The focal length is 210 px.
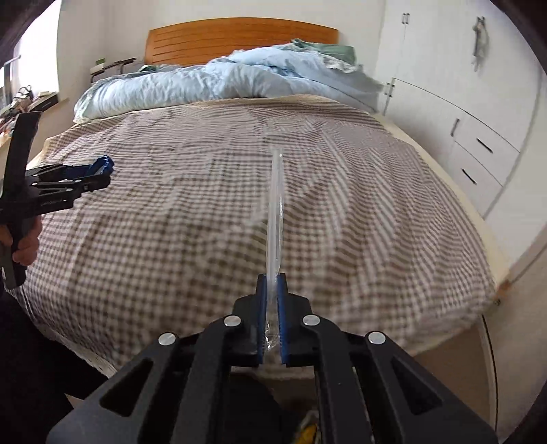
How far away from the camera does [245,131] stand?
0.517 meters

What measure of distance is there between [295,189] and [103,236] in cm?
31.1

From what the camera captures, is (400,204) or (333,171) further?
(333,171)

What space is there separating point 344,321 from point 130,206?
0.332 metres

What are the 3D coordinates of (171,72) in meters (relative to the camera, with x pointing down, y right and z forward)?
(-0.683, -0.447, 0.666)

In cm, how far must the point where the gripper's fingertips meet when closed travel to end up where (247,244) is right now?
11.3

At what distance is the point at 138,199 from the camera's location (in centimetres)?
29.6

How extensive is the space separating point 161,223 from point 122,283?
98 mm

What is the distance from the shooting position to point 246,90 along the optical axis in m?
0.636

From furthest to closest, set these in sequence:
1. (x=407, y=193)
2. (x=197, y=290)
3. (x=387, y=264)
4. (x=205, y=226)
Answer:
(x=407, y=193), (x=205, y=226), (x=387, y=264), (x=197, y=290)

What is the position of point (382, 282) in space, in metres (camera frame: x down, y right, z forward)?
(0.067, 0.133, 0.222)

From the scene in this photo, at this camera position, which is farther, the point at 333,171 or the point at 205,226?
the point at 333,171

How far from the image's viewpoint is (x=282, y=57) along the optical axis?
64.4 centimetres

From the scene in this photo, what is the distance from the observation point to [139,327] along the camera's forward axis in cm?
16.8

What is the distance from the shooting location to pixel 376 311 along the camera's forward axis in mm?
205

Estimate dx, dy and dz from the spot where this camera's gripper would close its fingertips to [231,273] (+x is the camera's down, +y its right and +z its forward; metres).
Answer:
(0.013, -0.045, 0.088)

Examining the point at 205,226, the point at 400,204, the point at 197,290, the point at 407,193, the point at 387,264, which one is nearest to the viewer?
the point at 197,290

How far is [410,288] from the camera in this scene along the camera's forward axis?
0.226 meters

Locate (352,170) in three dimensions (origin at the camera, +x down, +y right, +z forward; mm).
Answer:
(-115, 166, 404)

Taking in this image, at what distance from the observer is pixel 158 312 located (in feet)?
0.602

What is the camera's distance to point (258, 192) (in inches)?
13.46

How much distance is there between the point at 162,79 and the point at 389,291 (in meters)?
1.014

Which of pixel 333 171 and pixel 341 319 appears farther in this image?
pixel 333 171

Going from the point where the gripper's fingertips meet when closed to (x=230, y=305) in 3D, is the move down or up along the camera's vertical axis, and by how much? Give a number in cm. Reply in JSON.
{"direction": "down", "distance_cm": 4.4}

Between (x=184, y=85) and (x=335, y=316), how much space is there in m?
0.879

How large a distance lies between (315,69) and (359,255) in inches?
28.85

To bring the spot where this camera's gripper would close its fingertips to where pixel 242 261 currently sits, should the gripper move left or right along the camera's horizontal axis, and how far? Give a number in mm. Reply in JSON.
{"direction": "left", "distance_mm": 33}
